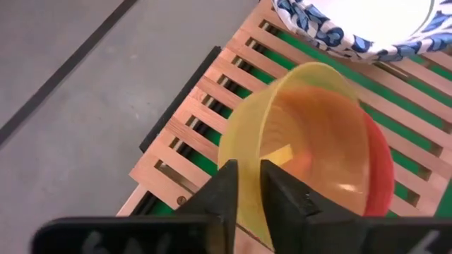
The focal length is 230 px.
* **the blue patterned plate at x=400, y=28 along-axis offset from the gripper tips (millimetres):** 143
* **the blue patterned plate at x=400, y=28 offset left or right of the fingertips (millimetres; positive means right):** 157
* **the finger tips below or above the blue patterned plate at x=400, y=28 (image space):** below
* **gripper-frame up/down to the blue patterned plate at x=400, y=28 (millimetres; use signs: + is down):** -73
